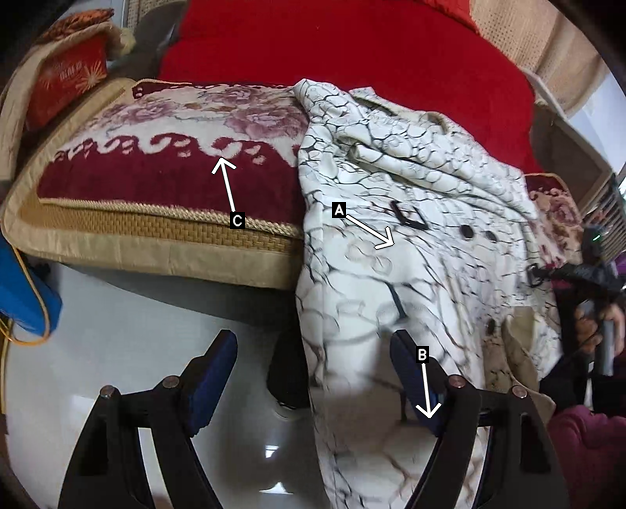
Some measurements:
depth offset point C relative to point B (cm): 18.2
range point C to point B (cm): 29.3
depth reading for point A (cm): 14.4
